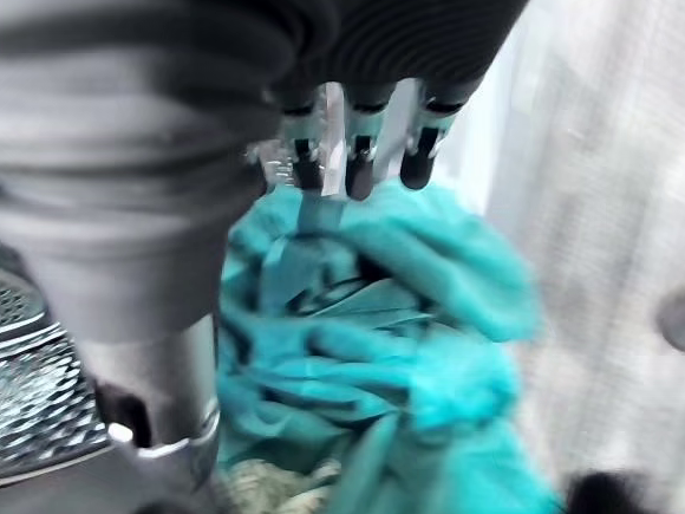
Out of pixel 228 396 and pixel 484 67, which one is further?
pixel 228 396

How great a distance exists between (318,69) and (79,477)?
19.2 centimetres

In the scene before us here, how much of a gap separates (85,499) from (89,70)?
180 mm

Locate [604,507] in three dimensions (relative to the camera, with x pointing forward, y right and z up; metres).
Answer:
(0.089, 0.062, -0.060)

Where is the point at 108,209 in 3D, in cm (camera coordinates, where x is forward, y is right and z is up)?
(4.6, -2.9, 0.6)

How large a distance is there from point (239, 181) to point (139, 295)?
0.02 m

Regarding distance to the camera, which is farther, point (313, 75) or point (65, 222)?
point (313, 75)

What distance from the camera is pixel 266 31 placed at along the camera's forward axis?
0.168ft

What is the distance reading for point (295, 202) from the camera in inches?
7.09

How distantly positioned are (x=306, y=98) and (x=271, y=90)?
0.04 metres

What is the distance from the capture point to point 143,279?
50 millimetres

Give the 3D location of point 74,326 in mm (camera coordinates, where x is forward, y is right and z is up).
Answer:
(54, -41, -11)

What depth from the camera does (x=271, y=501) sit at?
165 mm

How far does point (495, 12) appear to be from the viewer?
0.07 m

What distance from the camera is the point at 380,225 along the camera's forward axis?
0.17 m

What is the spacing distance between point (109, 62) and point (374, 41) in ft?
0.14

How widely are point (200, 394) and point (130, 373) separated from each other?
0.01 m

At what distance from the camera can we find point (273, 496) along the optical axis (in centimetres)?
16.6

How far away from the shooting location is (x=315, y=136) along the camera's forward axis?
14.2 cm

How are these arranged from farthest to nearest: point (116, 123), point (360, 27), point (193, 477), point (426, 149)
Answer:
point (426, 149), point (193, 477), point (360, 27), point (116, 123)

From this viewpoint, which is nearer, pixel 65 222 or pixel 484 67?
pixel 65 222

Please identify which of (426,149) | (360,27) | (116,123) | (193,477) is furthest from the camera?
(426,149)

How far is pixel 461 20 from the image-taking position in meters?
0.07
